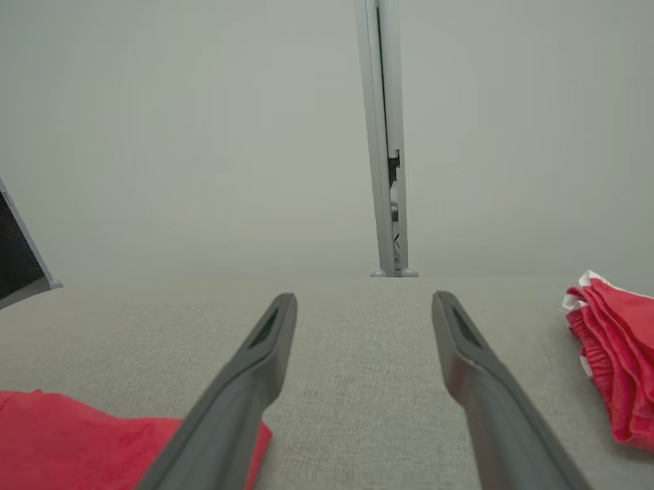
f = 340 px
Question: Would you say the surface at (471,193) lies more than 400 millimeters from where the camera is?
Answer: Yes.

Question: Would you say the surface at (336,120) lies more than 1000 millimeters from where the camera is?
Answer: No.

Question: Would you say the surface at (387,24) lies more than 200 millimeters from where the camera is?
Answer: Yes.

Question: Would you say the surface at (389,186) lies more than 1000 millimeters from where the camera is?
Answer: No.

Question: Would you say the surface at (356,268) lies more than 450 millimeters from where the camera is?
Answer: Yes.

Question: Would you say the surface at (343,341) lies more than 600 millimeters from where the camera is?
Answer: No.

